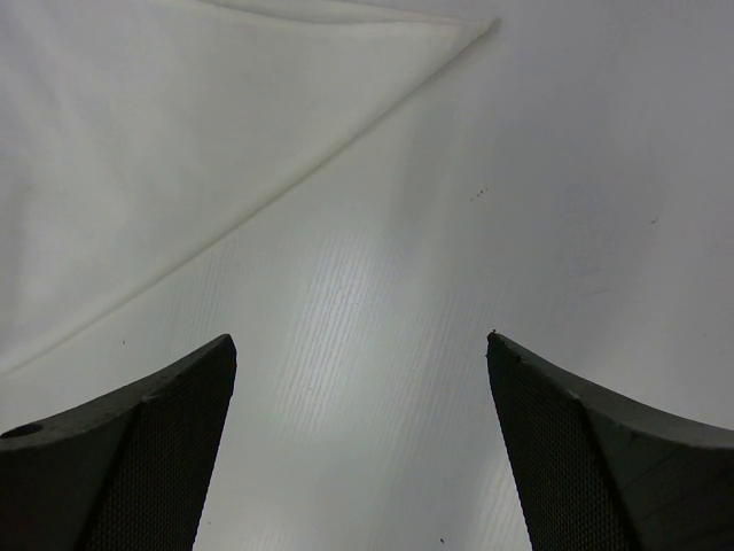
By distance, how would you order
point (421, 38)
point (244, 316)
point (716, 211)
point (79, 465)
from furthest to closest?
1. point (244, 316)
2. point (421, 38)
3. point (716, 211)
4. point (79, 465)

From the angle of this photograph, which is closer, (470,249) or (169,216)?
(470,249)

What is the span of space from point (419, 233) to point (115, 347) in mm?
306

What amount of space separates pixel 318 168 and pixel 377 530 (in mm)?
277

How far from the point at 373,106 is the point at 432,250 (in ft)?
0.38

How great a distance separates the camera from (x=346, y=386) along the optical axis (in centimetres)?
34.0

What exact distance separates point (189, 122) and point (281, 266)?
155mm

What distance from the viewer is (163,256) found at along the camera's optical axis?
15.62 inches

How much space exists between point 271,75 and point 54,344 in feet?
1.12

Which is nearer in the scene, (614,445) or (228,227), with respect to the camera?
(614,445)

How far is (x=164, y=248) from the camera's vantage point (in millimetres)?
397

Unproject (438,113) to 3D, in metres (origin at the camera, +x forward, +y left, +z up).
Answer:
(0.314, -0.052, 0.115)

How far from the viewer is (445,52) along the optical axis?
1.025 feet

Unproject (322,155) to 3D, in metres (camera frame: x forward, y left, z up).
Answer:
(0.344, 0.032, 0.093)

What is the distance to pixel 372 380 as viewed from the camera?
33.3cm

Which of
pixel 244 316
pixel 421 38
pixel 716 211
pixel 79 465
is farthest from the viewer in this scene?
pixel 244 316

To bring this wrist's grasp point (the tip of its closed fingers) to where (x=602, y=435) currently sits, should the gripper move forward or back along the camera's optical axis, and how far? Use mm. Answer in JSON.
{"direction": "back", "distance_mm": 74}

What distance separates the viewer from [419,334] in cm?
32.1

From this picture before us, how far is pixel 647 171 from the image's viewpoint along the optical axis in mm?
272

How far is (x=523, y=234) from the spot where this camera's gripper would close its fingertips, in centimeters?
18.8

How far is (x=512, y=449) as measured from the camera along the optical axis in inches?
4.84

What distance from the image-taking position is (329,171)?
34.3 cm

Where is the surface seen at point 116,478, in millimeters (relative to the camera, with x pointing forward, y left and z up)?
(76, 43, -35)

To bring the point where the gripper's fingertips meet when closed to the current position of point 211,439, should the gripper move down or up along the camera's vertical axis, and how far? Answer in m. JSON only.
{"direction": "down", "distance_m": 0.024}

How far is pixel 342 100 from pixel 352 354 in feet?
0.63

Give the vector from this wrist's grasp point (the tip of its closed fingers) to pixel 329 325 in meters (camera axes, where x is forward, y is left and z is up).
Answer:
(0.195, 0.025, -0.016)

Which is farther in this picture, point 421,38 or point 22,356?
point 22,356
